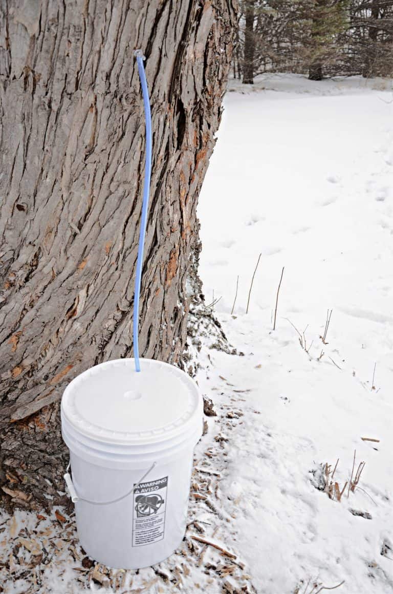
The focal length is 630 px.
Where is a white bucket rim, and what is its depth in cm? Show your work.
Pixel: (134, 437)
Endpoints: (61, 412), (202, 409)
Apparent size = √((202 - 61)² + (412 - 409)²) = 141 px
True size ≈ 30.3 cm
Depth = focal length · true size / apparent size = 630 · 30.3 / 141 = 135.4 cm
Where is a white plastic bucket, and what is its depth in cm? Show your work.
Pixel: (127, 453)
Endpoints: (129, 567), (132, 359)
Apparent size = √((132 - 129)² + (567 - 359)²) = 208 px
True size ≈ 46.2 cm
Depth = focal length · true size / apparent size = 630 · 46.2 / 208 = 139.9 cm
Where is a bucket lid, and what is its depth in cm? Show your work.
Pixel: (132, 403)
Endpoints: (61, 403), (201, 403)
Apparent size = 201 - 61 = 140 px
True size ≈ 31.3 cm
Depth = focal length · true size / apparent size = 630 · 31.3 / 140 = 140.8 cm
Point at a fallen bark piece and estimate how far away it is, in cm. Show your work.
Pixel: (214, 546)
Endpoints: (192, 535), (236, 557)
Apparent size = √((236 - 192)² + (557 - 535)²) = 49 px
True size ≈ 12.1 cm
Depth = focal length · true size / apparent size = 630 · 12.1 / 49 = 155.6 cm
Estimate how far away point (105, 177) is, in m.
1.446
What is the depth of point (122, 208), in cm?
149.3
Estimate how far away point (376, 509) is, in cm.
164.7
